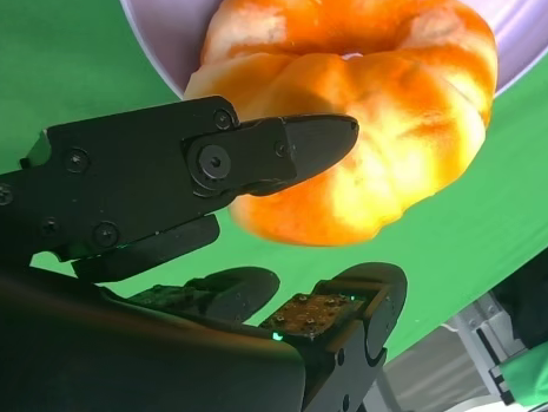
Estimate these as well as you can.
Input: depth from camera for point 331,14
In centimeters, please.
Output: 15.0
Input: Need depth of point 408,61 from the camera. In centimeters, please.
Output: 13.5
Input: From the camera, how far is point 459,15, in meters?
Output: 0.144
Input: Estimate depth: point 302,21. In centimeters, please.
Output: 14.8
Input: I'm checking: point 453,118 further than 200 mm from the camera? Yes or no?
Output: No.
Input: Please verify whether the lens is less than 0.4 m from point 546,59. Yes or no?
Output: Yes.
